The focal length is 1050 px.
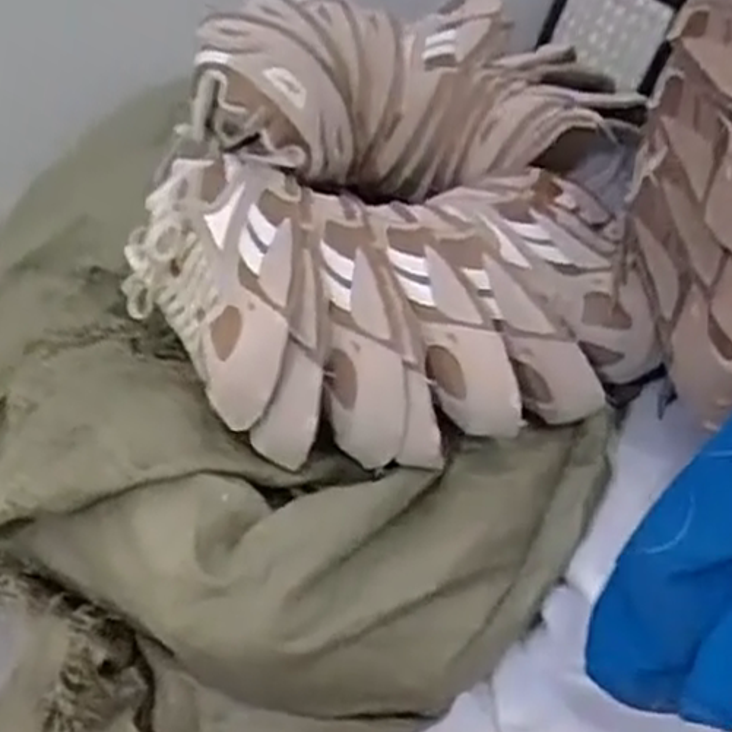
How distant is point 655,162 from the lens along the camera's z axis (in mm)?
794

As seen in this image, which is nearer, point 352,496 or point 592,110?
point 352,496

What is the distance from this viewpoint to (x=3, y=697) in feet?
2.55

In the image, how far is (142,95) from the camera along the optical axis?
1.20 m

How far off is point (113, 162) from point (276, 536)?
76.1 centimetres

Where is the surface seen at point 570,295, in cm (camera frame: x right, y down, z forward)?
(16.9, -5.8, 86.1)

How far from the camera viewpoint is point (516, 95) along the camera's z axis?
37.78 inches

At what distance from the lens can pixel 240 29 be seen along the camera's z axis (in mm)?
822

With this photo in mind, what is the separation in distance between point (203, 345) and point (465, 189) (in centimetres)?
26.4

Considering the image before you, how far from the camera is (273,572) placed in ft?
2.38

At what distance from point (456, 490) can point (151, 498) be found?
0.736ft

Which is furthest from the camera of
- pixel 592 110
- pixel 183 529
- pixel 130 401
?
pixel 592 110

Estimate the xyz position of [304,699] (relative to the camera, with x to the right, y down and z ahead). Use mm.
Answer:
(-43, 233, 730)

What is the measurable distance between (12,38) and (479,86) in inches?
23.28

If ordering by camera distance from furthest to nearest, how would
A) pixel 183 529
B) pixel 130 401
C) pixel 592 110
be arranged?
pixel 592 110
pixel 130 401
pixel 183 529

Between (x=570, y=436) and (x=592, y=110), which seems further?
(x=592, y=110)

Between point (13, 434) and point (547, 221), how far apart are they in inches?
18.49

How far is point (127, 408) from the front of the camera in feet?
2.63

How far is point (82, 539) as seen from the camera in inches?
30.48

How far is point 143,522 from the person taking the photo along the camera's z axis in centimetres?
74.5

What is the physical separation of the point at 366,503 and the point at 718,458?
25.1 cm

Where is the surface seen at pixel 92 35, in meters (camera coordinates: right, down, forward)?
(-0.295, -0.357, 1.144)

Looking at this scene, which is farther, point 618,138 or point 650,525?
point 618,138
